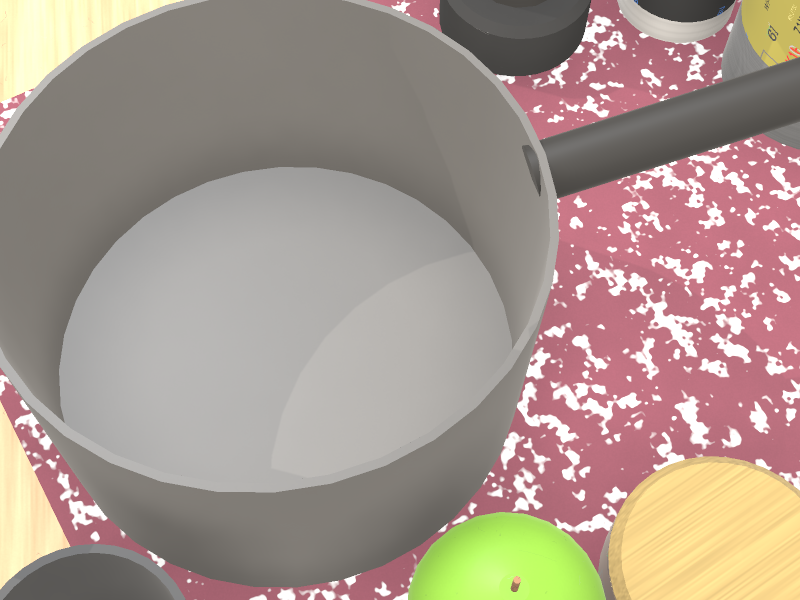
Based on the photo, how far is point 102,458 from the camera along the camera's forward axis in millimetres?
396

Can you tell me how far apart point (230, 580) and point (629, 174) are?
8.39 inches

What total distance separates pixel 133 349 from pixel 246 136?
104 mm

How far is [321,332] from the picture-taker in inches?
21.29

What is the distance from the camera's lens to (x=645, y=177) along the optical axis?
584mm

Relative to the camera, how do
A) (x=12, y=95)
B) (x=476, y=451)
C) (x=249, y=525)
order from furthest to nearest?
(x=12, y=95) → (x=476, y=451) → (x=249, y=525)

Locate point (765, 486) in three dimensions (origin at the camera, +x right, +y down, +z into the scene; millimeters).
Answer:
(135, 69, 478)

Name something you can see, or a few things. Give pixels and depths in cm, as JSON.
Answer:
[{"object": "pot", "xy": [297, 271], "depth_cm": 55.5}]

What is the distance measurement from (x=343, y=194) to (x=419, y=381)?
9.7 centimetres

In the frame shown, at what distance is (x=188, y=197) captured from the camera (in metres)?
0.57

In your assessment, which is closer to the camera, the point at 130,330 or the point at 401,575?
the point at 401,575

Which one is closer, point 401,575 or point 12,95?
point 401,575

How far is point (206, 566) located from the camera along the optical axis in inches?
18.83

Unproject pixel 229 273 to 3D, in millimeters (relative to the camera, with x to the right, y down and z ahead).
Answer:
(-73, -11, 554)

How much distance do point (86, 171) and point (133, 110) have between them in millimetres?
31

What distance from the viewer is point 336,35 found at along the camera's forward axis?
19.69 inches

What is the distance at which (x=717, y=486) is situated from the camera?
0.48 metres

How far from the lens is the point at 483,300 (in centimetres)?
54.9
